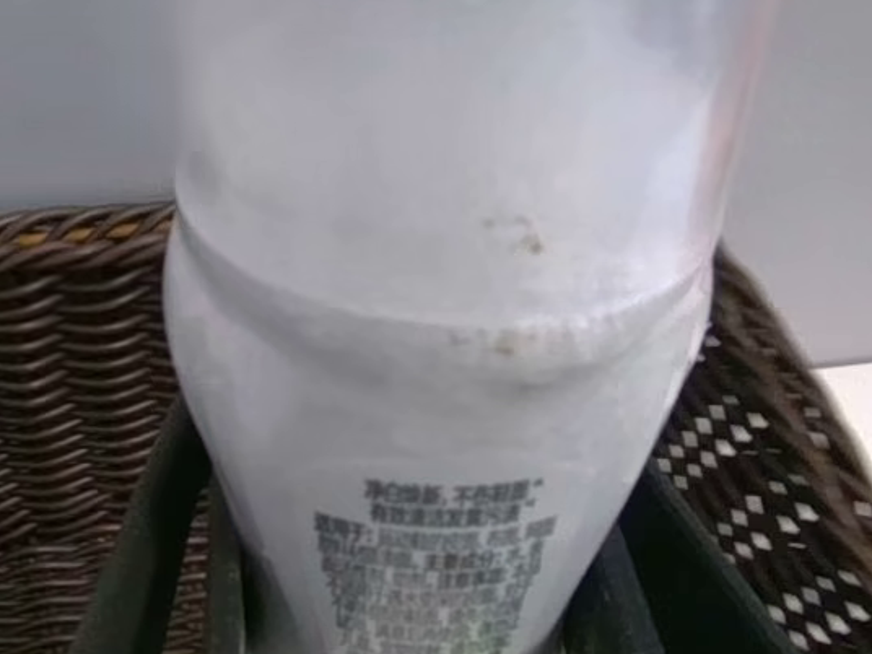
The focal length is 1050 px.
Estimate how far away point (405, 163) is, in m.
0.092
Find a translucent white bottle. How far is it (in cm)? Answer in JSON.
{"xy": [469, 7], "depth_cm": 8.6}
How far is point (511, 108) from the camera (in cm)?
8.9
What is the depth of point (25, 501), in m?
0.289
